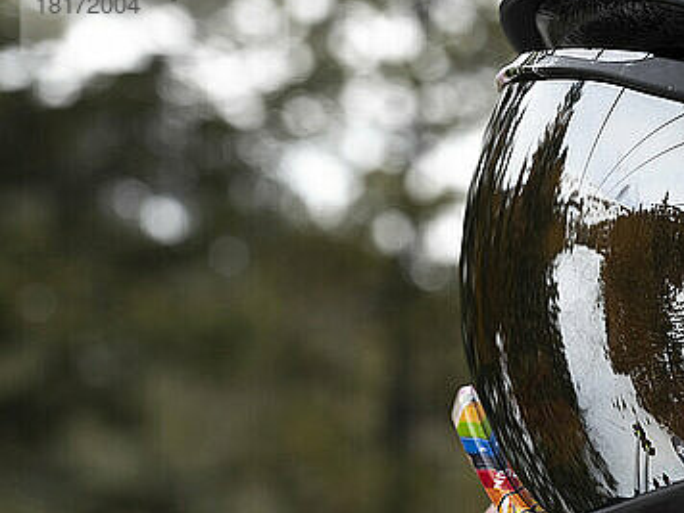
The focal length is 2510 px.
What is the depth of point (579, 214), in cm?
58.1
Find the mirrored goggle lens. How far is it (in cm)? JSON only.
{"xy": [611, 289], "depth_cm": 57.1}
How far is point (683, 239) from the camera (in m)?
0.562
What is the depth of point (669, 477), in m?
0.569
